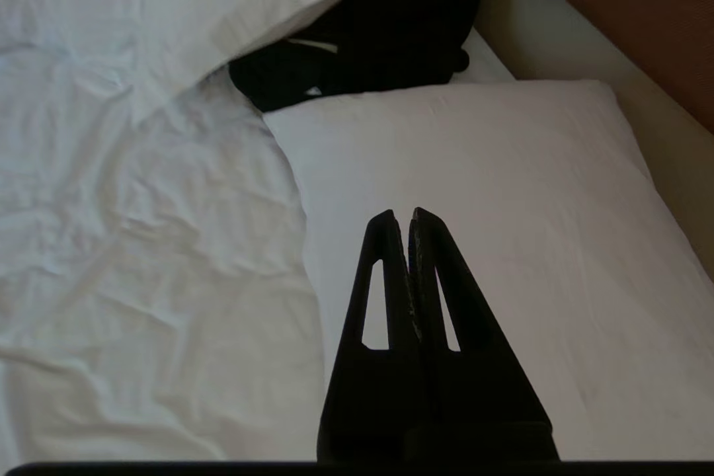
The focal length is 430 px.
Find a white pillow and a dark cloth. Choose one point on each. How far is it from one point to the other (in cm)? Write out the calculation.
White pillow: pixel (511, 156), depth ≈ 38.7 cm
Dark cloth: pixel (393, 38), depth ≈ 65.3 cm
Difference across the image ≈ 25.3 cm
Depth difference = 65.3 - 38.7 = 26.6 cm
Total distance = sqrt(difference across the image^2 + depth difference^2) = sqrt(25.3^2 + 26.6^2) = 36.7 cm
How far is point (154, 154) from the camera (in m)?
0.62
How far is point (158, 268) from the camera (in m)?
0.54
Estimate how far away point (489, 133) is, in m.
0.40
